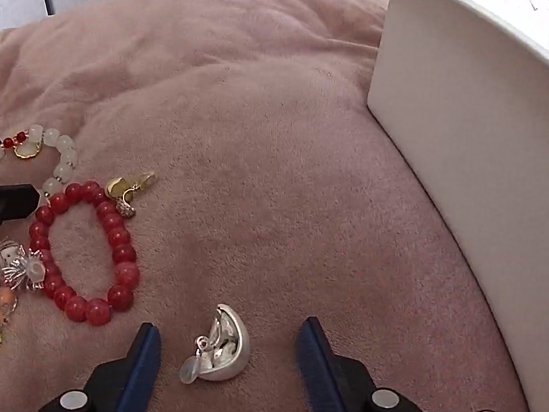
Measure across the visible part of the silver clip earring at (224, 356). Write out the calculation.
Real size: about 1.9 cm
Edges: (196, 338), (244, 368)
Apparent size = sqrt((244 - 196)^2 + (368 - 338)^2) = 57 px
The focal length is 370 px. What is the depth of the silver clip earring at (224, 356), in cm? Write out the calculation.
Depth = focal length * real size / apparent size = 370 * 1.9 / 57 = 12.3 cm
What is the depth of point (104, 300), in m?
0.130
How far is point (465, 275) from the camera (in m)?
0.135
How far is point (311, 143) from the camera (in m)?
0.181
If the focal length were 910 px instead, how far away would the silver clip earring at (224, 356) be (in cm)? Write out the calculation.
Depth = focal length * real size / apparent size = 910 * 1.9 / 57 = 30.3 cm
